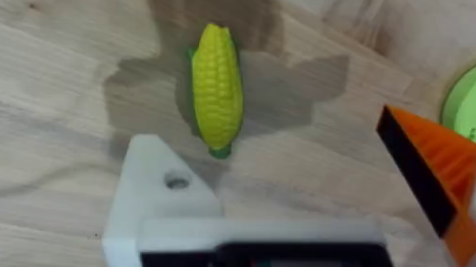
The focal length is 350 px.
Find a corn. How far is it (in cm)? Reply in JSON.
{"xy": [216, 72], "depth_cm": 21.9}
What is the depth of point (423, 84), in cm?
31.1
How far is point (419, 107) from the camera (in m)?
0.321
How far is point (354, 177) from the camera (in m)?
0.332
